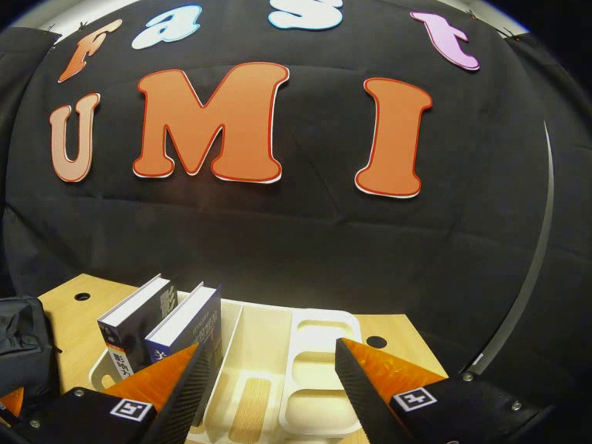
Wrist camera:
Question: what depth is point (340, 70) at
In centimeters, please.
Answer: 42.3 centimeters.

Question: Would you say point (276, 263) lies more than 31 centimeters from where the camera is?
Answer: Yep.

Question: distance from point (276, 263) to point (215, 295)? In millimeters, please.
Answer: 268 millimeters.

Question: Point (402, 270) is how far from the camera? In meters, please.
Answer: 0.564 meters.

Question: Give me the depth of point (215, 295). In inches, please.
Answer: 11.9 inches.

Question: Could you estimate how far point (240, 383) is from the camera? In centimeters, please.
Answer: 33.6 centimeters.

